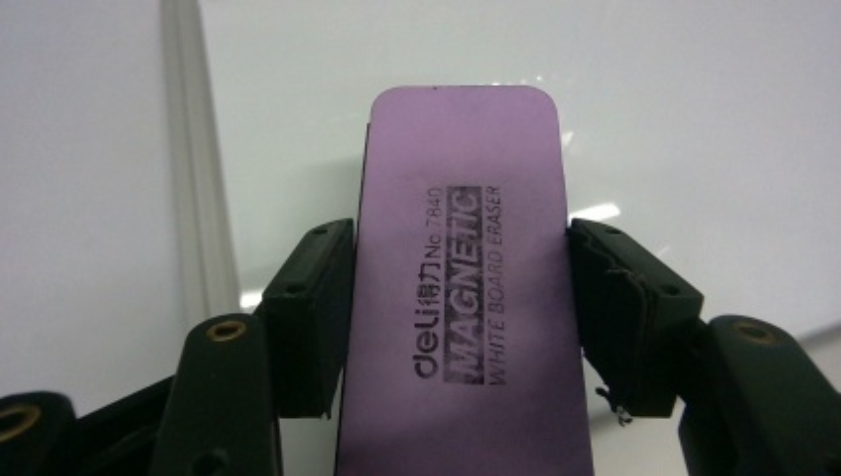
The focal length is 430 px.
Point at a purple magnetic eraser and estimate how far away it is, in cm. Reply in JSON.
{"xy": [465, 405], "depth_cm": 7.9}
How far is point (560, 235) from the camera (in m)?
0.09
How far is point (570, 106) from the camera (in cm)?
18.7
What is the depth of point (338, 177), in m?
0.17
